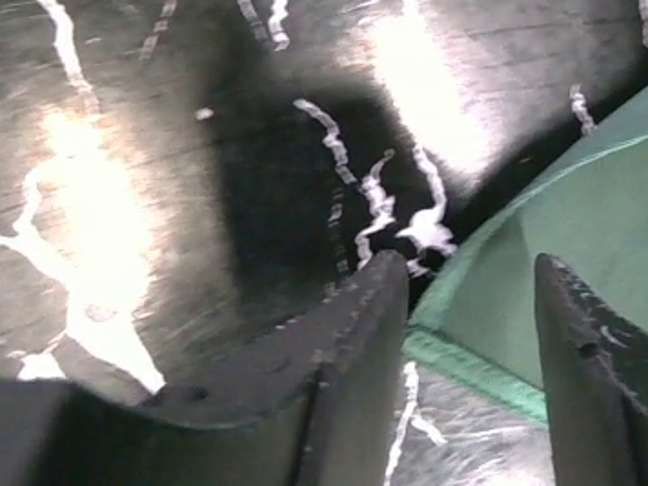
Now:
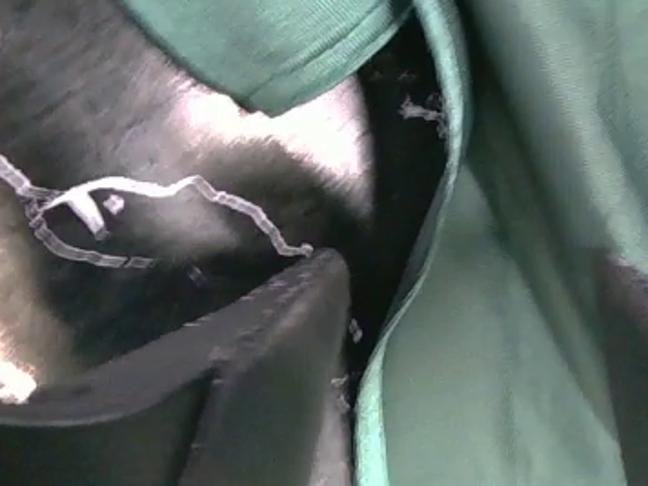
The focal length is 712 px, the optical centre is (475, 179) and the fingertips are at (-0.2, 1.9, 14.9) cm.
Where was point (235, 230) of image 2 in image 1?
[621, 4]
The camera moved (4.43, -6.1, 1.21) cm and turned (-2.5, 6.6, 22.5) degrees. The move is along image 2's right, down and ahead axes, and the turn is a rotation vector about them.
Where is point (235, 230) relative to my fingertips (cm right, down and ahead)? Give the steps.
Same point in image 1: (621, 4)
Lens distortion: small
Without the rotation = (621, 4) rotated by (2.5, -6.6, -22.5) degrees = (457, -53)
Shift in y = -53 - 230 = -283 px
Pixels from centre = -53 - 179 = -232 px
Depth = (focal length * move down - pixels from centre * move ahead) / shift = (712 * (-6.1) - (-232) * 1.21) / (-283) = (-4343.2 - (-280.72)) / (-283) = -4062.48 / (-283) = 14.4 cm
Right of the camera = (x - centre x) * depth / focal length = (235 - 475) * 14.4 / 712 = -4.9 cm
Down from the camera = (y - centre y) * depth / focal length = (230 - 179) * 14.4 / 712 = 1.0 cm
Offset = (right, down, depth) - fingertips = (-4.9, 1.0, 14.4) - (-0.2, 1.9, 14.9) = (-4.7, -0.9, -0.5) cm
Between the fingers? maybe
